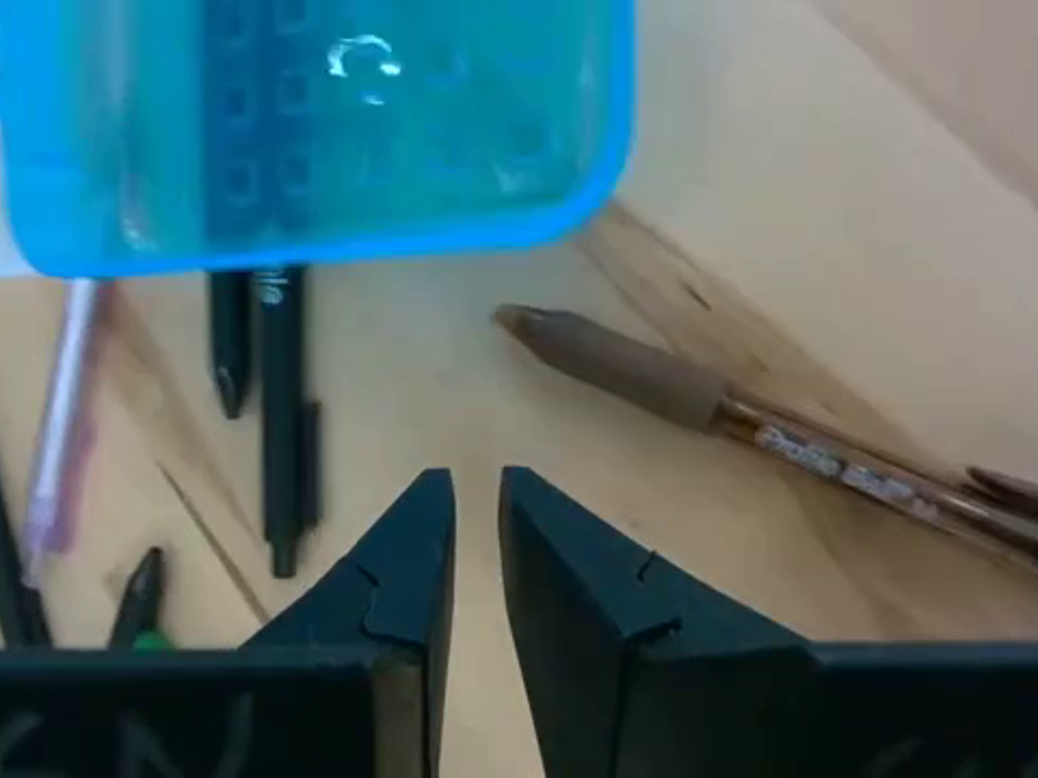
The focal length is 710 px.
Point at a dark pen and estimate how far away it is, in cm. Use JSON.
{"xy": [288, 413], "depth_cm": 16.4}
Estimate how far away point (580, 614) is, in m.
0.071
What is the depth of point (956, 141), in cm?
10.9
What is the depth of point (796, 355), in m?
0.121
